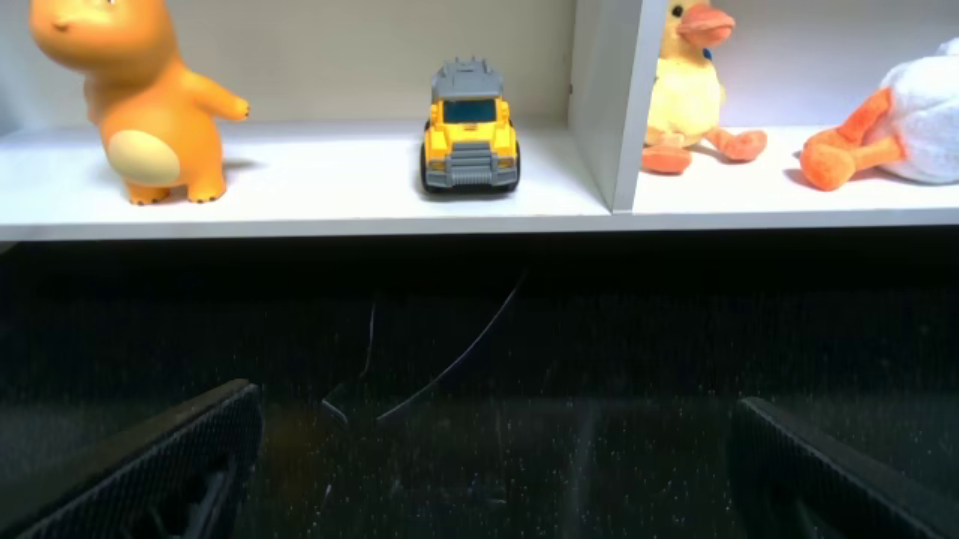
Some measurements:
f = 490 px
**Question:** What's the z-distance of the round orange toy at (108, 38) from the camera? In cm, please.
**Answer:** 24.8

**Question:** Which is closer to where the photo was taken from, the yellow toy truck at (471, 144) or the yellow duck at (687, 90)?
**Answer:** yellow toy truck

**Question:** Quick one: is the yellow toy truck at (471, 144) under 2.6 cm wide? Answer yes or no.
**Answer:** no

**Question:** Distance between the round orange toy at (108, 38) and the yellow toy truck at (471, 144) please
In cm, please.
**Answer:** 19.6

